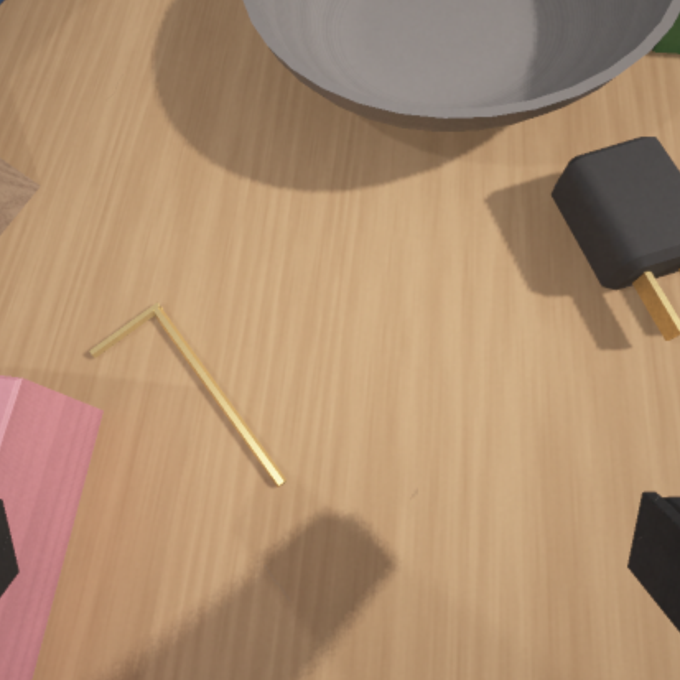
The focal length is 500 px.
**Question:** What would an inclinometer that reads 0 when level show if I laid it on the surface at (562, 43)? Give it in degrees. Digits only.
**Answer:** 24

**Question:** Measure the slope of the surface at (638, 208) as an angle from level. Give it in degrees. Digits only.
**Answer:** 0

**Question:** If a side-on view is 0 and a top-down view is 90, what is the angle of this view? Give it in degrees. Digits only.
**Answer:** 71

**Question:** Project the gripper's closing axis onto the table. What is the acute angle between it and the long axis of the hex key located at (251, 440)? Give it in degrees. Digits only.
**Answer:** 53

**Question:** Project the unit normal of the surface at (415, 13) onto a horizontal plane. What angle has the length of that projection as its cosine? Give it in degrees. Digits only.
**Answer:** 90

